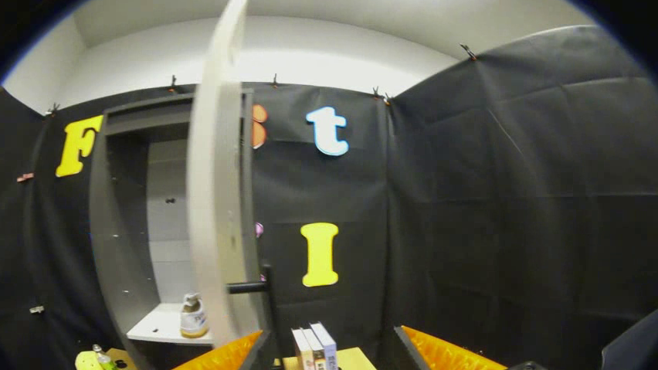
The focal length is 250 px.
In this image, the depth of point 426,190 is roughly 100.5 centimeters.
Taking depth into account, point 432,109 and point 426,190 are 40.6 centimeters apart.
The depth of point 123,282 is 47.0 centimeters.
